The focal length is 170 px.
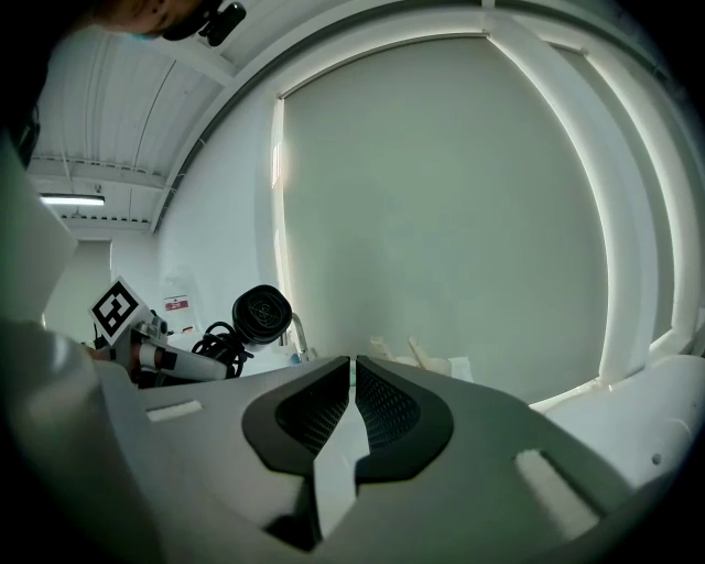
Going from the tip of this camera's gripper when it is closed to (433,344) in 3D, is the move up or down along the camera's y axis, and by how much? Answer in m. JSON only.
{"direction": "down", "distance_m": 0.192}

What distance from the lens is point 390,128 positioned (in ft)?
1.852

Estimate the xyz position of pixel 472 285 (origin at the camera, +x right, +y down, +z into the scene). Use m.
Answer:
(0.405, 0.028, 0.500)

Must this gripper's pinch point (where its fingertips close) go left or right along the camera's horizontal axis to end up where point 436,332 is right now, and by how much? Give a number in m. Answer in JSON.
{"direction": "right", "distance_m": 0.308}

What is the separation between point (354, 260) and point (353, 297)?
15.1cm

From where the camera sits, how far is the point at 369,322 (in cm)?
64.7

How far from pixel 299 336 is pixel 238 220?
0.677 metres

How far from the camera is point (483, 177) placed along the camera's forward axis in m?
0.456

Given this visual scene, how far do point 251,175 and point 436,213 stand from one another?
2.882 ft

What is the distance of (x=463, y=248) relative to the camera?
1.660ft

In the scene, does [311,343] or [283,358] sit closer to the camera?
[283,358]

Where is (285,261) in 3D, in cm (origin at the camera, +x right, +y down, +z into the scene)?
(-33.8, -8.1, 79.4)

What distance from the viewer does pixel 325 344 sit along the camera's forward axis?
0.732m

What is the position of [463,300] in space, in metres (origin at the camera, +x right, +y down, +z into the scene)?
(0.379, 0.077, 0.513)

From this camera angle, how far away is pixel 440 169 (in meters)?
0.513

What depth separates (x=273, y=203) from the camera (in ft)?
2.547

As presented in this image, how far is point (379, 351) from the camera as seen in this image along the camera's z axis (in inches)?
14.76

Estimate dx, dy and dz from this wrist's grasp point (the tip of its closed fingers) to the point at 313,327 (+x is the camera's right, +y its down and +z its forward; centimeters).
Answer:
(-18.2, 18.2, 64.6)

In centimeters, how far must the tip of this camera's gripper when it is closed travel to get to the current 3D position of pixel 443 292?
53.8

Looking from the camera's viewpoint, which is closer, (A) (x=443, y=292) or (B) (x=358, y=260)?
(A) (x=443, y=292)

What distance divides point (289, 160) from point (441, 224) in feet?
2.759

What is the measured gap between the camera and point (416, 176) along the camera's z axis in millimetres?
548

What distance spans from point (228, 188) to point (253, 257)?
0.536m

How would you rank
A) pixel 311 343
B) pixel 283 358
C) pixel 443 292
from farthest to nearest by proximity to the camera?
pixel 311 343
pixel 283 358
pixel 443 292

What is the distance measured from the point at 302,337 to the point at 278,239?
52.1 centimetres

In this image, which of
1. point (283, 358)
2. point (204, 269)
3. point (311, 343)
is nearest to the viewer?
point (283, 358)

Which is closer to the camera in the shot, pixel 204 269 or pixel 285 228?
pixel 285 228
